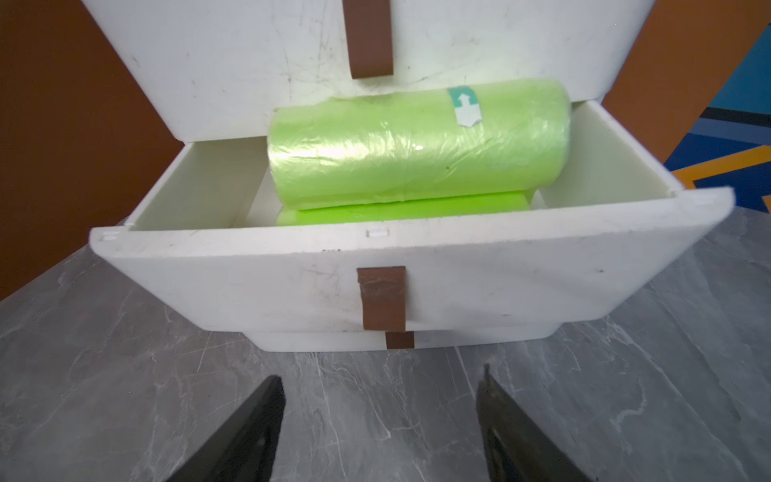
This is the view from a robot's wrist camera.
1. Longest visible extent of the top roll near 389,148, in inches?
5.2
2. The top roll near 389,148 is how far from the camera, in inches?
4.7
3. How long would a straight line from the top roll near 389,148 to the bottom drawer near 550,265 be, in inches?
3.3
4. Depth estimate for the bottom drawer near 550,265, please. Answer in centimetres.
11.5
